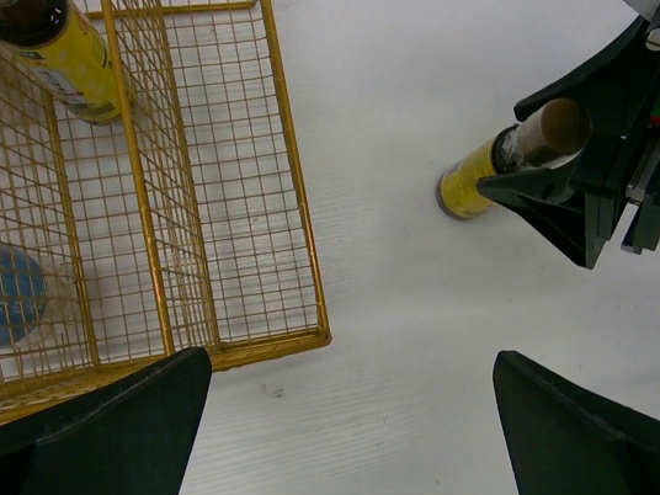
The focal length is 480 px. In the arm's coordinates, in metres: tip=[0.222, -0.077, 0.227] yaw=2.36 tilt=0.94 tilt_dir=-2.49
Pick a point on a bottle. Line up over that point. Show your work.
Bottle: pixel (49, 36)
Where the gripper would land: (309, 339)
Offset right in the image: about -0.124 m
Offset up in the image: about 0.136 m
Image right, in the arm's axes = (cos(yaw), sin(yaw)) = (cos(2.36), sin(2.36)) = (-0.710, 0.704)
Image up, in the arm's axes = (-sin(yaw), cos(yaw)) = (-0.704, -0.710)
Move = offset right * image right + offset up * image up = -0.124 * (-0.710, 0.704) + 0.136 * (-0.704, -0.710) = (-0.008, -0.184) m
New position = tip + move = (0.222, -0.077) + (-0.008, -0.184) = (0.214, -0.261) m
Distance to move = sqrt((-0.008)^2 + (-0.184)^2) = 0.184 m
Lined up to begin with (within 0.02 m)? 0.184 >= 0.02, so no
